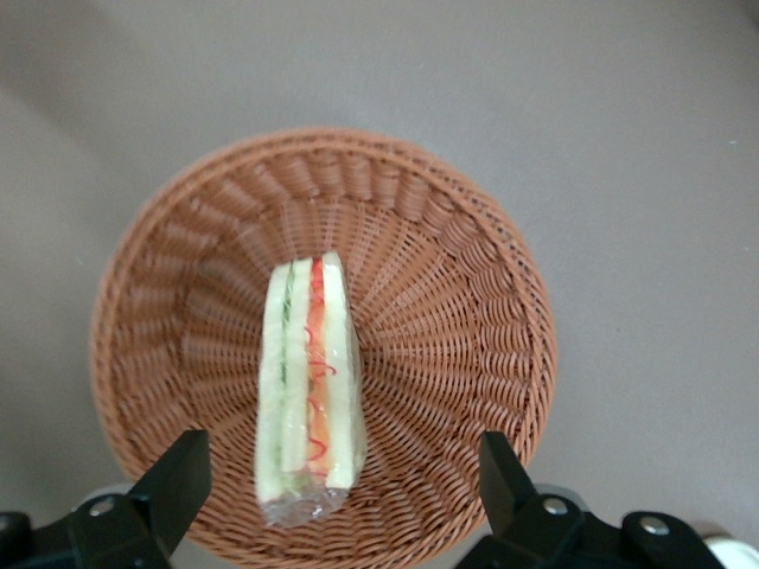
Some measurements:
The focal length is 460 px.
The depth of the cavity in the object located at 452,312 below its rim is 4.4 centimetres.
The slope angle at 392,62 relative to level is 0°.
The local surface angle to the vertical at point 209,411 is 85°.
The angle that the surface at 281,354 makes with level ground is 38°.
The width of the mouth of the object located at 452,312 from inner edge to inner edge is 27.2 centimetres.
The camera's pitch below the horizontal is 85°.
